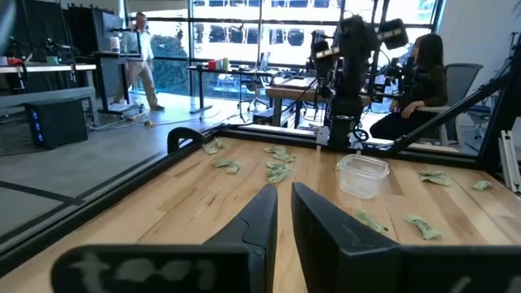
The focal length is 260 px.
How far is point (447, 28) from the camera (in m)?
3.33
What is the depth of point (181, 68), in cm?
436.7
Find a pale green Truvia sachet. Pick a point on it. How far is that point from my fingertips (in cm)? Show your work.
Where the fingertips would meet: pixel (286, 195), depth ≈ 11.0 cm
Pale green Truvia sachet: pixel (415, 220), depth ≈ 42.9 cm
Ahead = object depth - fingertip depth = 42.9 - 11.0 = 31.9 cm
Right of the fingertips ≈ 24.1 cm
Down from the fingertips ≈ 9.7 cm
Distance = √(ahead² + right² + down²) = √(31.9² + 24.1² + 9.7²) = 41.1 cm
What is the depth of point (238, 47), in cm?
404.6
